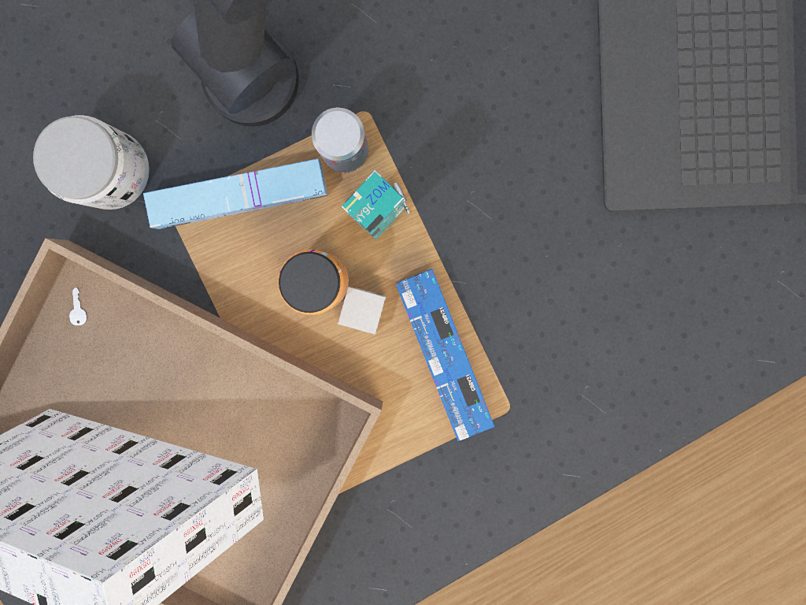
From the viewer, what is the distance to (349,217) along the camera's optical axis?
45.50 inches

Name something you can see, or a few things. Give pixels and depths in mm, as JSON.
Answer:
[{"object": "cube", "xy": [361, 309], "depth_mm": 1116}, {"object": "jar", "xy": [90, 163], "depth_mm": 1024}]

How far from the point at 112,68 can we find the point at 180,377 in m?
0.36

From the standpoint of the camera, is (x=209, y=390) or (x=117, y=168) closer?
(x=117, y=168)

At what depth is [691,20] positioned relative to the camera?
1.14 metres

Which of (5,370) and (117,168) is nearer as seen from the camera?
(117,168)

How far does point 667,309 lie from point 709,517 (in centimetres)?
77.4

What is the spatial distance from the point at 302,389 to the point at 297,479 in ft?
0.34

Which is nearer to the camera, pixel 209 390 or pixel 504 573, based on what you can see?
pixel 209 390

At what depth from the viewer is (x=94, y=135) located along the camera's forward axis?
102.4cm

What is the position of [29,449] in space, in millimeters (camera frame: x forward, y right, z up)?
(1054, -385, -152)

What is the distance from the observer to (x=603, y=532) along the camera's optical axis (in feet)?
5.89

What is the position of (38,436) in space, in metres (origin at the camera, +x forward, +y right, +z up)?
(1.079, -0.385, -0.142)

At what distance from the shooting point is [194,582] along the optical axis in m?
1.17

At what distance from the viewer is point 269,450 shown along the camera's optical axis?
45.70 inches

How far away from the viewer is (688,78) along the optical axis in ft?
3.73

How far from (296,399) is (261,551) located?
6.98 inches

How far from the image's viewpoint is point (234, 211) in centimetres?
112.2
